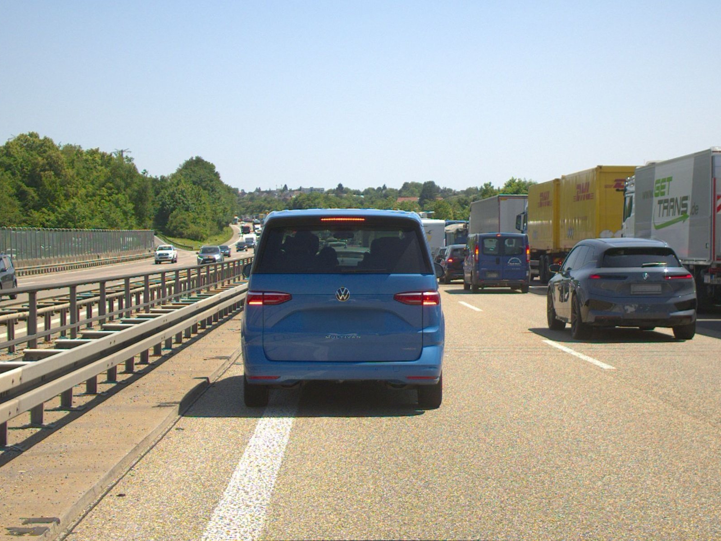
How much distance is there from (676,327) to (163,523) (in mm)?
17825

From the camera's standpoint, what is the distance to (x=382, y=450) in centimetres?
1180

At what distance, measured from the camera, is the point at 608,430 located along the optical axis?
42.9ft

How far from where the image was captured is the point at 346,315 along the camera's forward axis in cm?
1379

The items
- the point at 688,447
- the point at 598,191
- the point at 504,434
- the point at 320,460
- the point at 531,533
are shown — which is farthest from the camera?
the point at 598,191

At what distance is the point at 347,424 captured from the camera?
13452 mm

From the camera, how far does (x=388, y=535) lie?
8348 millimetres

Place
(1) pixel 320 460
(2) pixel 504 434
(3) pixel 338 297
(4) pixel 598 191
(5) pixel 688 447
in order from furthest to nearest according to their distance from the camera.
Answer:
(4) pixel 598 191
(3) pixel 338 297
(2) pixel 504 434
(5) pixel 688 447
(1) pixel 320 460

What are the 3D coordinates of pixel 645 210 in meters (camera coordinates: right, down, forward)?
(7.64, -1.60, 41.29)

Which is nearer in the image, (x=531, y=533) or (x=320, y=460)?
(x=531, y=533)

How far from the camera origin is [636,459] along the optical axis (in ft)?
37.0

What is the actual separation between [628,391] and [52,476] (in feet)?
27.6

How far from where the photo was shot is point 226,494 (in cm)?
951

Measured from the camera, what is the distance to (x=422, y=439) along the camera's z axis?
12418mm

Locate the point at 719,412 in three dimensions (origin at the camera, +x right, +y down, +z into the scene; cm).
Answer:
(340, 133, 1458)

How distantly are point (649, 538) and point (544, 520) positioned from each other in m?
0.75

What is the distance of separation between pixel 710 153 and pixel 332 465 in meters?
25.1

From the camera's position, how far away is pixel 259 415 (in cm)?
1409

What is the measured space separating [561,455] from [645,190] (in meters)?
31.7

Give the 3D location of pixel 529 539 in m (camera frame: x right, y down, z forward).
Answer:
(0.88, 1.40, 8.08)

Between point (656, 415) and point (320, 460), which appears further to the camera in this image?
point (656, 415)

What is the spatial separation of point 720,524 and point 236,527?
2705 mm

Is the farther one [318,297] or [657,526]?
[318,297]
